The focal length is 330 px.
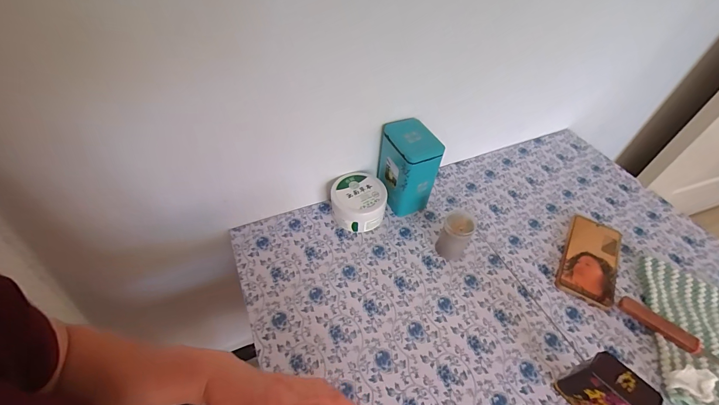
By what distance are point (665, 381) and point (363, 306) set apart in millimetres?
396

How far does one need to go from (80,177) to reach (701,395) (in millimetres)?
814

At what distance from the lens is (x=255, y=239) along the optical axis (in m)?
0.539

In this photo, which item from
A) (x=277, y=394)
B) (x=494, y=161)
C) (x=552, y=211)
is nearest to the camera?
(x=277, y=394)

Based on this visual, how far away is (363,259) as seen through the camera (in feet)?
1.723

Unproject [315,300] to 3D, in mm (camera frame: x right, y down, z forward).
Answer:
(-64, 141, 477)

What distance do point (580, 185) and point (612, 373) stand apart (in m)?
0.423

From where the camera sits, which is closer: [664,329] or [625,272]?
[664,329]

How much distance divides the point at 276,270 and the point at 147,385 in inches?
8.83

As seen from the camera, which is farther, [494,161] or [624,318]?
[494,161]

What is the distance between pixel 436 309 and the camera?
47.8 centimetres

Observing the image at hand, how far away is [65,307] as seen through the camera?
1.270 ft

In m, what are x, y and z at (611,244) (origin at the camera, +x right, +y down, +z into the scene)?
(0.426, 0.070, 0.559)

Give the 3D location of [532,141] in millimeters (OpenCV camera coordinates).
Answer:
(395, -139, 755)

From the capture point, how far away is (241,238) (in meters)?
0.540

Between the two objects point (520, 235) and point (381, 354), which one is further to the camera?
point (520, 235)

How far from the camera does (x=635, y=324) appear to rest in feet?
1.572

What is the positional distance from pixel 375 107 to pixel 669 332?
522 mm

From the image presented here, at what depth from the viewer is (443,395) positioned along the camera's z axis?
408 millimetres

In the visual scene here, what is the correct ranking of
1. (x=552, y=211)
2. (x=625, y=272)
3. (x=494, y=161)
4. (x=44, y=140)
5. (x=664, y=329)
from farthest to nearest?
(x=494, y=161) > (x=552, y=211) > (x=625, y=272) > (x=664, y=329) > (x=44, y=140)

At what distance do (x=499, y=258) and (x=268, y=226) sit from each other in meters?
0.386

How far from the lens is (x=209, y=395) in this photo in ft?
0.928

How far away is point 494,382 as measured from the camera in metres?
0.419
